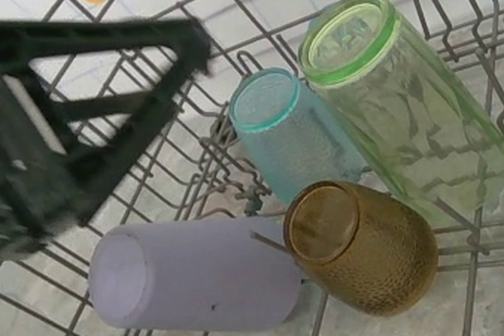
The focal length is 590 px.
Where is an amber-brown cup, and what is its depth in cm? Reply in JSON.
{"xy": [355, 239], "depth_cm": 30.2}
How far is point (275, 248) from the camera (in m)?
0.40
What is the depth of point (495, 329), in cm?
35.8
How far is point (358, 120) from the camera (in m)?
0.32
